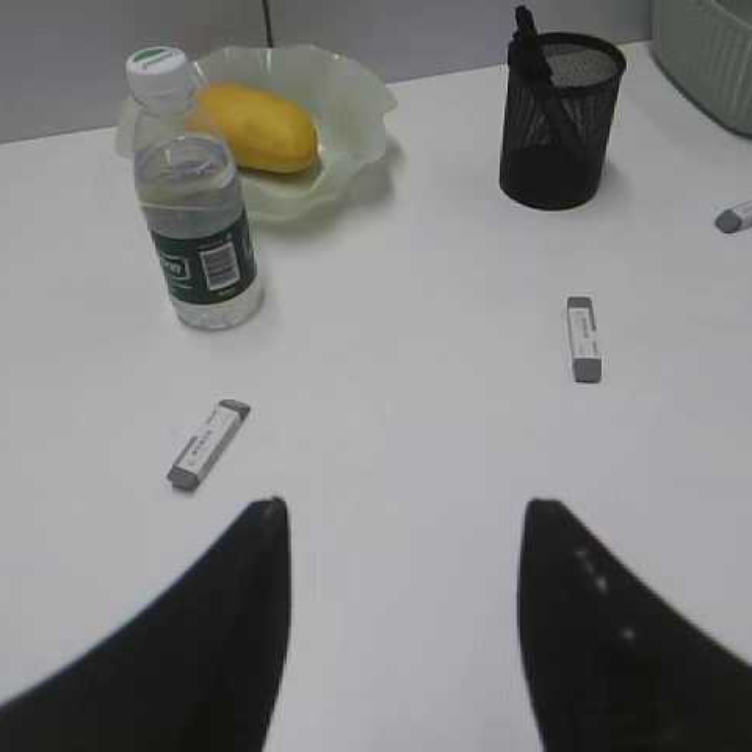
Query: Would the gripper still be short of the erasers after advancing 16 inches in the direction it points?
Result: No
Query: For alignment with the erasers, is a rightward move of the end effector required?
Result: No
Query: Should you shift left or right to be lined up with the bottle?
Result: Left
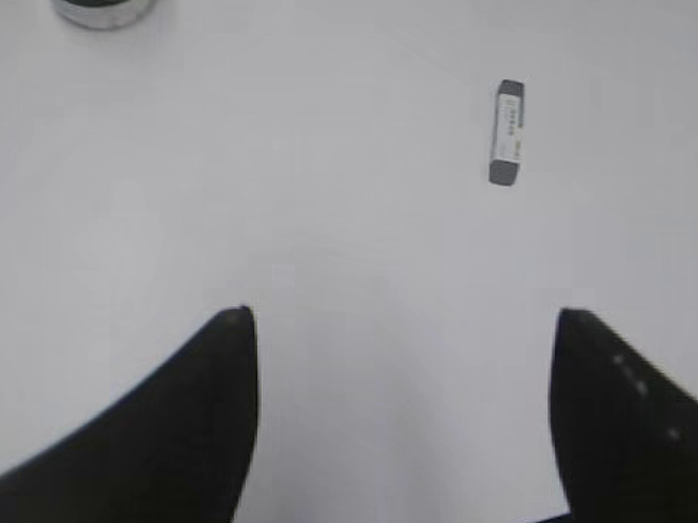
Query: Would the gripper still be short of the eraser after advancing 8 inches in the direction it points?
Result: Yes
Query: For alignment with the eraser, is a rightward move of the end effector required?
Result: Yes
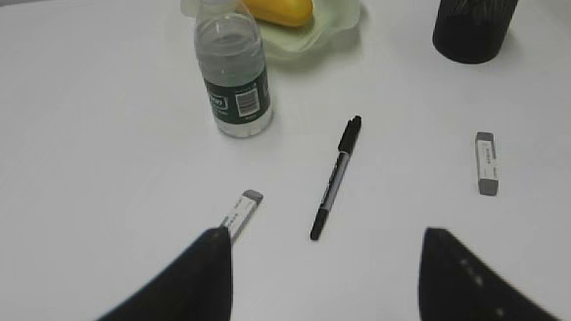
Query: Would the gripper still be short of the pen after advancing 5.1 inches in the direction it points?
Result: Yes
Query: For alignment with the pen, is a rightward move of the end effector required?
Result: Yes
